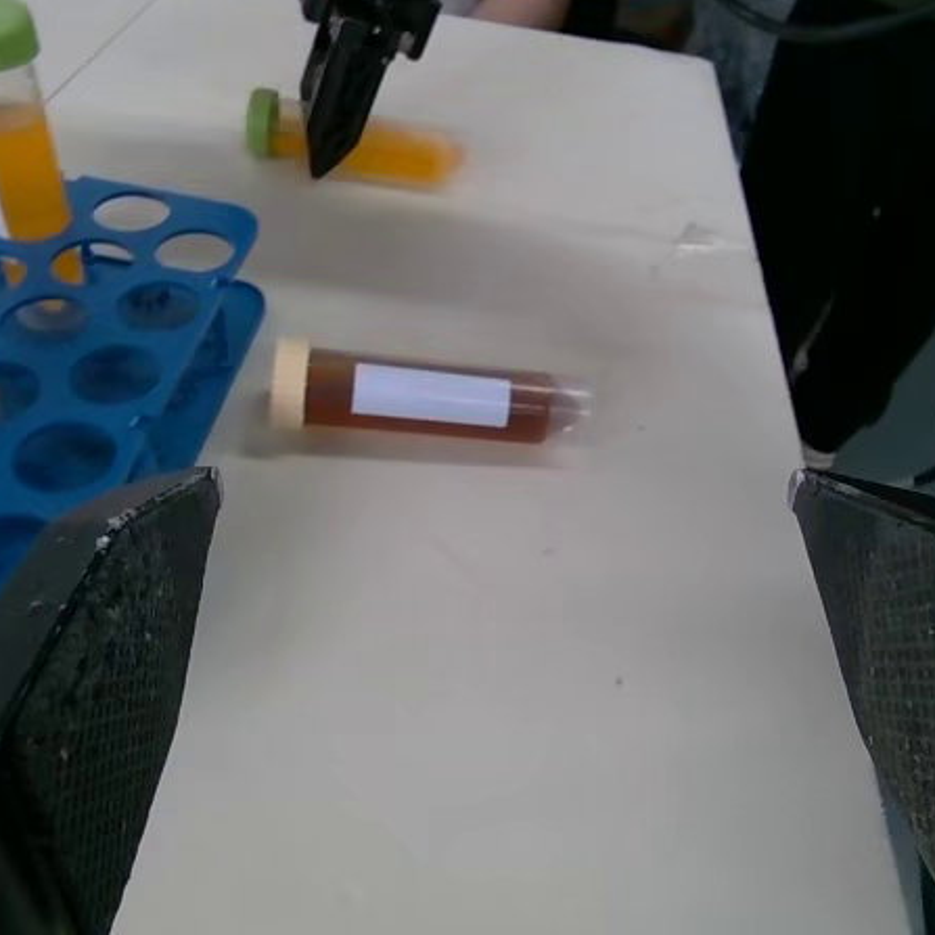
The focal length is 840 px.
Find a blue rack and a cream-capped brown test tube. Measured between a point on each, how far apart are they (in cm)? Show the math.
Blue rack: pixel (109, 371), depth ≈ 26.8 cm
Cream-capped brown test tube: pixel (318, 385), depth ≈ 29.1 cm
Gap in the image plane ≈ 6.4 cm
Depth gap = 29.1 - 26.8 = 2.3 cm
Distance = sqrt(gap in the image plane^2 + depth gap^2) = sqrt(6.4^2 + 2.3^2) = 6.8 cm
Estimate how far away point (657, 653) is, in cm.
26.3
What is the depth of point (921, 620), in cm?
7.4
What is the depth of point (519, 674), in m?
0.253
